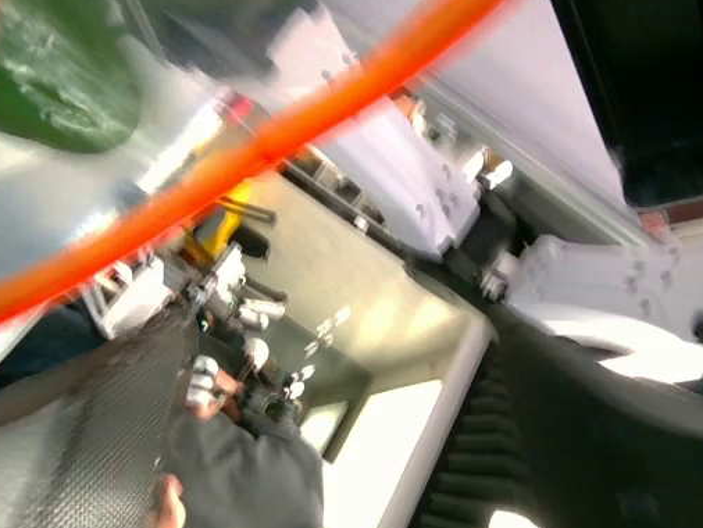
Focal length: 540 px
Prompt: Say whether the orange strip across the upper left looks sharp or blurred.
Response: The orange strip looks blurred.

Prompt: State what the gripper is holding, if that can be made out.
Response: It can't be made out clearly whether the gripper is holding anything.

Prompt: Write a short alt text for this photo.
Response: Blurry, tilted view of a cluttered indoor workspace

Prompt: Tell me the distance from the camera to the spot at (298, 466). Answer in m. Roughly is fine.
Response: Its depth is about 1.07 m.

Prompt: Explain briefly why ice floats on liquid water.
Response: Ice floats because it is less dense than liquid water.

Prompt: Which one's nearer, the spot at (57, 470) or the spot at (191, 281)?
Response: The spot at (57, 470), by the look of it.

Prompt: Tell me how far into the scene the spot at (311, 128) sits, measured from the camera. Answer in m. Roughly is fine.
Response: I'd say 0.16 m.

